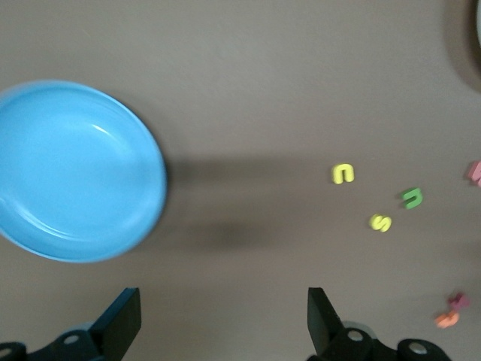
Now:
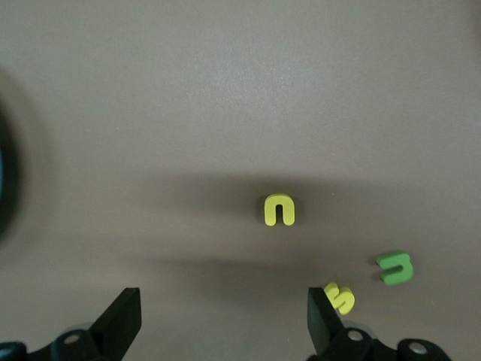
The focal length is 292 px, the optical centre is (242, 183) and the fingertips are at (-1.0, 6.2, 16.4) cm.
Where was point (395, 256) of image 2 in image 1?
[412, 190]
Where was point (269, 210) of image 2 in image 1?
[337, 173]
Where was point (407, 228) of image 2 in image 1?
[417, 172]
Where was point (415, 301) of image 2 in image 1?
[424, 216]
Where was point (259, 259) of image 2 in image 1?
[332, 206]
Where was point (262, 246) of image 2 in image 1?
[334, 198]
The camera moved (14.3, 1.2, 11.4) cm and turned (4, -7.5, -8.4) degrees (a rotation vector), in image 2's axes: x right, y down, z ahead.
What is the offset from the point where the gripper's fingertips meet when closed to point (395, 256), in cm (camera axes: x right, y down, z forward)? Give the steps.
Same point in image 1: (412, 190)
Lens distortion: small
With the camera's turn undone = (412, 190) rotated by (-4, 7.5, 8.4) degrees = (464, 242)
Disparity in x = 464 - 395 = 69 px
Pixels from centre = 464 - 242 = 222 px
Depth = (focal length · move right - pixels from centre · move ahead) / disparity = (292 · 14.3 - 222 · 11.4) / 69 = (4175.6 - 2530.8) / 69 = 1644.8 / 69 = 23.8 cm
Right of the camera = (x - centre x) · depth / focal length = (395 - 242) · 23.8 / 292 = 12.5 cm
Down from the camera = (y - centre y) · depth / focal length = (256 - 183) · 23.8 / 292 = 6.0 cm
Offset = (right, down, depth) - fingertips = (12.5, 6.0, 23.8) - (-1.0, 6.2, 16.4) = (13.5, -0.2, 7.4) cm
Would the fingertips close on that exact spot? no
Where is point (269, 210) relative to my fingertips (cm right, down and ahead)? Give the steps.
Same point in image 1: (337, 173)
Lens distortion: small
With the camera's turn undone = (337, 173) rotated by (-4, 7.5, 8.4) degrees = (380, 211)
Disparity in x = 380 - 269 = 111 px
Pixels from centre = 380 - 242 = 138 px
Depth = (focal length · move right - pixels from centre · move ahead) / disparity = (292 · 14.3 - 138 · 11.4) / 111 = (4175.6 - 1573.2) / 111 = 2602.4 / 111 = 23.4 cm
Right of the camera = (x - centre x) · depth / focal length = (269 - 242) · 23.4 / 292 = 2.2 cm
Down from the camera = (y - centre y) · depth / focal length = (210 - 183) · 23.4 / 292 = 2.2 cm
Offset = (right, down, depth) - fingertips = (2.2, 2.2, 23.4) - (-1.0, 6.2, 16.4) = (3.2, -4.0, 7.0) cm
Would the fingertips close on that exact spot? no
